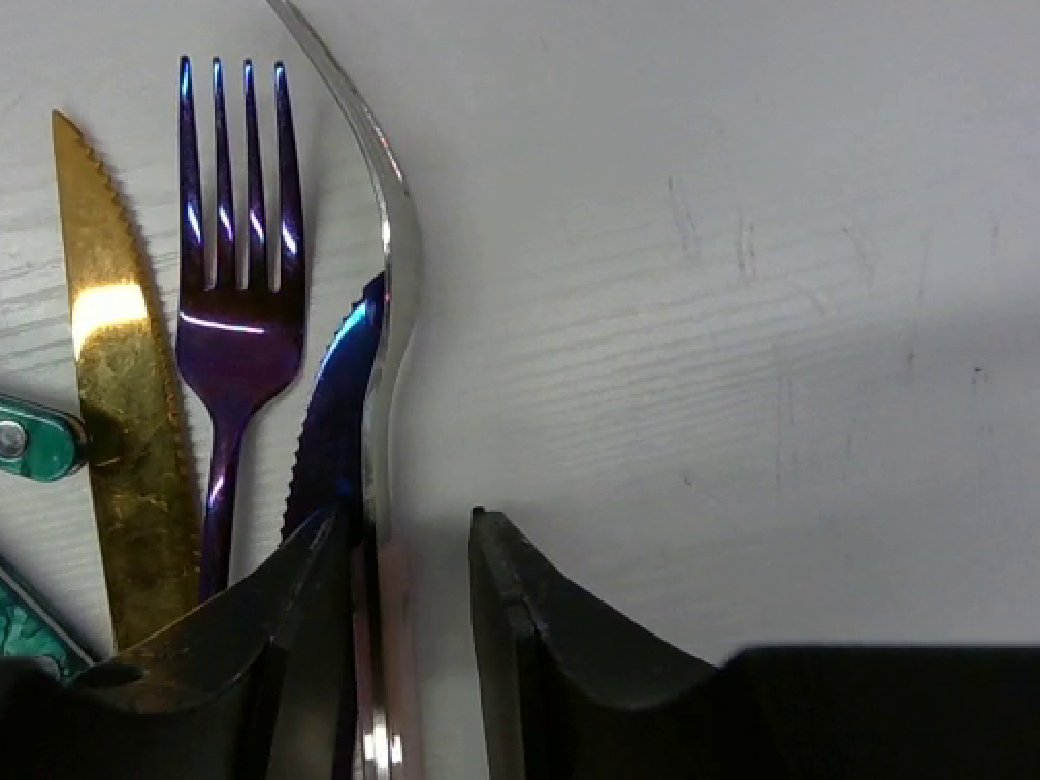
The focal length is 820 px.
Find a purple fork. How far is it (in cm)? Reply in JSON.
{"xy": [238, 329], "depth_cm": 14.7}
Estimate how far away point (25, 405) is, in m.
0.14
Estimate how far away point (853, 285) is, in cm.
14.6
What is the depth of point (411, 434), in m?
0.15
